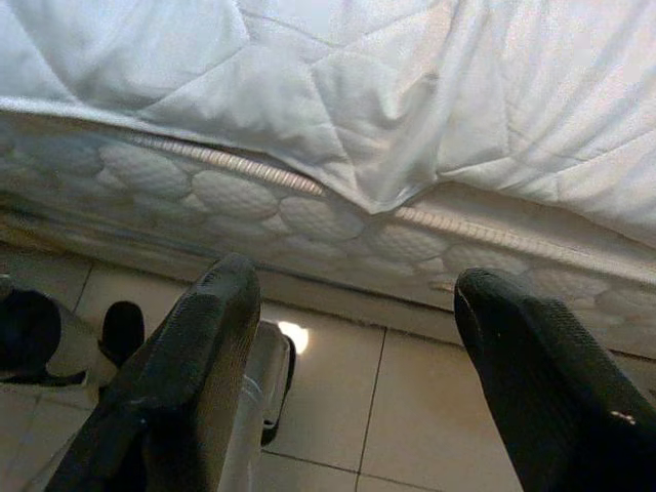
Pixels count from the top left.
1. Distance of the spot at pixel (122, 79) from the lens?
Roughly 9 inches from the viewpoint.
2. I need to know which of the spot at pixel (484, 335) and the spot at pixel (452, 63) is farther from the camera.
Probably the spot at pixel (452, 63).
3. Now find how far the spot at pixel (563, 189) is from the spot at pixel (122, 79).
approx 11 inches
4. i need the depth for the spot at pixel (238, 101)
Around 9 inches.
